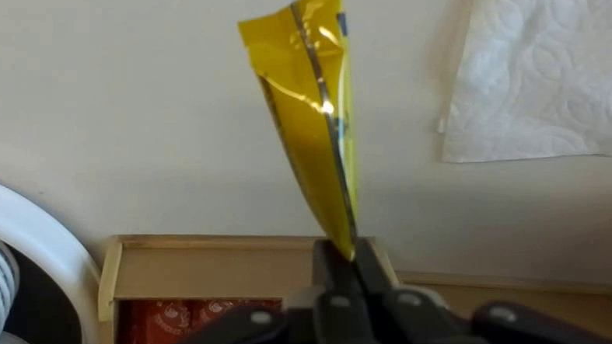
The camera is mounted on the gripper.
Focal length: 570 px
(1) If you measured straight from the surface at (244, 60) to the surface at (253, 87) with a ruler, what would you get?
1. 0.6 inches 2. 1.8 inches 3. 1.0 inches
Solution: 1
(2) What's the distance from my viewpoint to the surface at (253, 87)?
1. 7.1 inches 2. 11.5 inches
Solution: 2
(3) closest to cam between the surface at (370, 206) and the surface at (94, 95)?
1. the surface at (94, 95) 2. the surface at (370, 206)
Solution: 1
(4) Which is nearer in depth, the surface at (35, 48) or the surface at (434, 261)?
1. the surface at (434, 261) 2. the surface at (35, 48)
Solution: 2
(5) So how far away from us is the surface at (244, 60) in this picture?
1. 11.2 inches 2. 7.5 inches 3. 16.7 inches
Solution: 1
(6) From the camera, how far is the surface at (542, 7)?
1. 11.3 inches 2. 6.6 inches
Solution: 1
